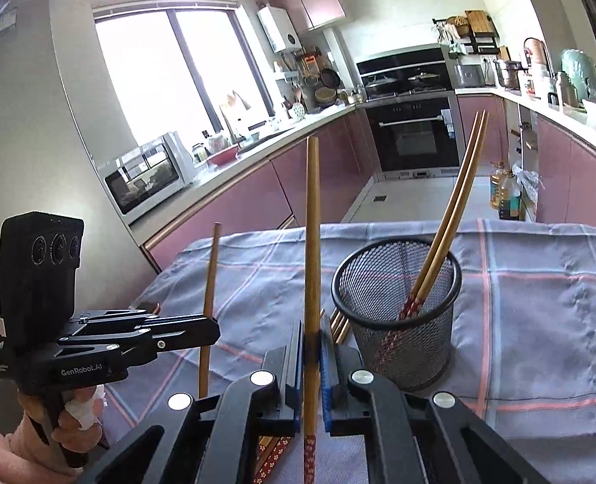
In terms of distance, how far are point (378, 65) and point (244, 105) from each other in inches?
62.96

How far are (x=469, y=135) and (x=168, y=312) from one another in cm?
238.0

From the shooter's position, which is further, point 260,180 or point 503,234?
point 260,180

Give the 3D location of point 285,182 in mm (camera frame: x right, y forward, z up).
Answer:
(-64, 1320, 305)

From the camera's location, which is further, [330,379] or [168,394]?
[168,394]

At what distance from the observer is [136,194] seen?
2.837ft

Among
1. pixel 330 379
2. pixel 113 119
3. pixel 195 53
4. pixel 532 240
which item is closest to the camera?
pixel 330 379

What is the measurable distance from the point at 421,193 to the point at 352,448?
7.092 ft

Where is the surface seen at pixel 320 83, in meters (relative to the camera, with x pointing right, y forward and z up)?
(0.222, 2.474, 1.722)

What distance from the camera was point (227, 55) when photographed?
1841 mm

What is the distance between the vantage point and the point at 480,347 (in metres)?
0.176

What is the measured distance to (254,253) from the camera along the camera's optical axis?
0.475m

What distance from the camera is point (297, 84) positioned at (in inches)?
89.57

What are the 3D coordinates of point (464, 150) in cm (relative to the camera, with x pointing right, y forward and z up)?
(142.3, 185.6, 82.7)

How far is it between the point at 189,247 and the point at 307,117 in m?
1.952

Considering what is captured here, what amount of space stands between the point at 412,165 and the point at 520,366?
7.835 feet

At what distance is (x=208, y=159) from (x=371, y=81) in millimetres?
1974

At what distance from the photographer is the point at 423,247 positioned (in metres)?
0.185

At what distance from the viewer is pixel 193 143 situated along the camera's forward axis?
5.278 ft

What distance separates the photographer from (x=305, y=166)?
147.8 centimetres

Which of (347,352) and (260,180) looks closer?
(347,352)

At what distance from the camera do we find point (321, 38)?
2255mm

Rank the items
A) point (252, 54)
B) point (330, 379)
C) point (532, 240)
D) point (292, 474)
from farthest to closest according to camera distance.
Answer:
1. point (252, 54)
2. point (532, 240)
3. point (292, 474)
4. point (330, 379)
